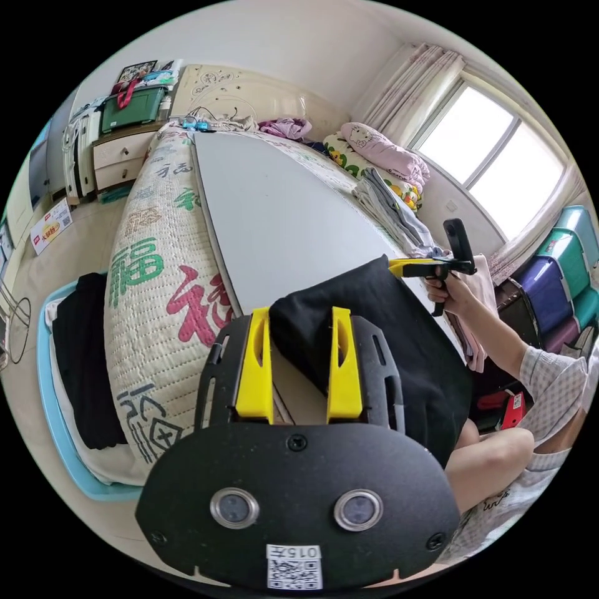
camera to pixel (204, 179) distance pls 0.293 metres
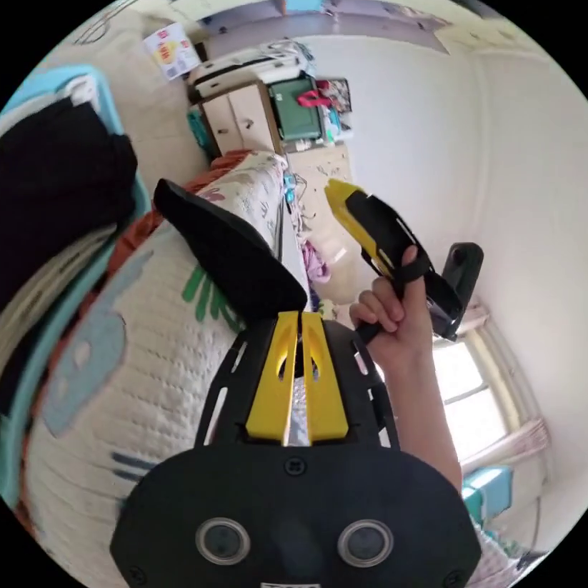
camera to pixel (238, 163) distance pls 0.916 metres
